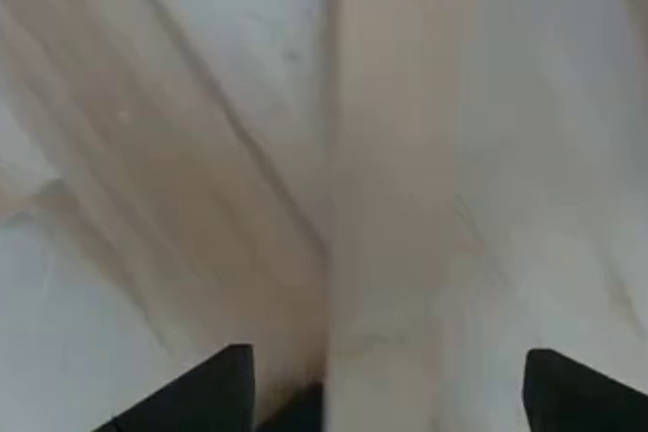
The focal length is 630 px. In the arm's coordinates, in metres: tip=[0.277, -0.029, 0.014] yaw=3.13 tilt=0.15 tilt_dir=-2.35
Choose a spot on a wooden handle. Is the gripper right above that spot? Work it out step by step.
Wooden handle: pixel (378, 206)
Going straight down, the gripper lands at: (377, 339)
Offset right in the image ≈ 0.001 m
Offset up in the image ≈ 0.026 m
Image right, in the arm's axes = (cos(yaw), sin(yaw)) = (cos(3.13), sin(3.13)) = (-1.000, 0.012)
Image up, in the arm's axes = (-sin(yaw), cos(yaw)) = (-0.012, -1.000)
Move = offset right × image right + offset up × image up = 0.001 × (-1.000, 0.012) + 0.026 × (-0.012, -1.000) = (-0.001, -0.026) m
Goal = tip + move = (0.277, -0.029) + (-0.001, -0.026) = (0.276, -0.055) m
Distance to move = √((-0.001)² + (-0.026)²) = 0.026 m
Lined up (within 0.02 m)? 0.026 ≥ 0.02, so no
